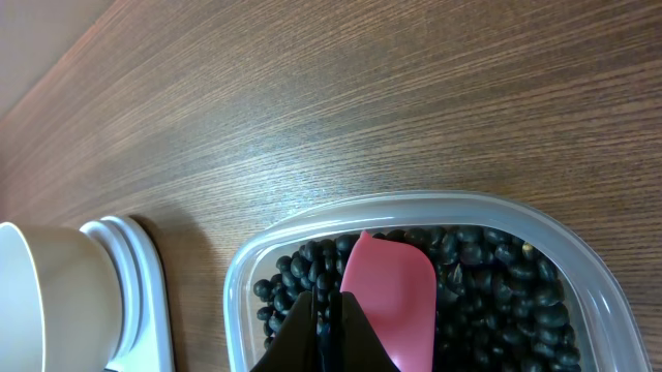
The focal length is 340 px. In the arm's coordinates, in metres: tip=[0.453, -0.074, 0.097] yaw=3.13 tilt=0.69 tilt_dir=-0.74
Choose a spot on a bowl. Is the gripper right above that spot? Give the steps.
Bowl: at (380, 212)
Where the gripper would land: (430, 250)
Error right in the picture ≈ 0.000 m
Error up in the picture ≈ 0.025 m
Picture right, in the arm's axes = (cos(yaw), sin(yaw)) = (cos(3.13), sin(3.13)) = (-1.000, 0.012)
Picture up, in the arm's axes = (-sin(yaw), cos(yaw)) = (-0.012, -1.000)
Move = error right × picture right + error up × picture up = 0.000 × (-1.000, 0.012) + 0.025 × (-0.012, -1.000) = (0.000, -0.025) m
Target = tip + move = (0.453, -0.074) + (0.000, -0.025) = (0.453, -0.099) m
Distance to move = √(0.000² + (-0.025)²) = 0.025 m
Lined up (within 0.02 m)? 0.025 ≥ 0.02, so no
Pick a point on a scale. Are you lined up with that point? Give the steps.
Scale: at (143, 354)
Where the gripper would land: (430, 250)
Error right in the picture ≈ -0.265 m
Error up in the picture ≈ -0.124 m
Picture right, in the arm's axes = (cos(yaw), sin(yaw)) = (cos(3.13), sin(3.13)) = (-1.000, 0.012)
Picture up, in the arm's axes = (-sin(yaw), cos(yaw)) = (-0.012, -1.000)
Move = error right × picture right + error up × picture up = -0.265 × (-1.000, 0.012) + (-0.124) × (-0.012, -1.000) = (0.266, 0.121) m
Target = tip + move = (0.453, -0.074) + (0.266, 0.121) = (0.719, 0.047) m
Distance to move = √(0.266² + 0.121²) = 0.292 m
Lined up (within 0.02 m)? 0.292 ≥ 0.02, so no
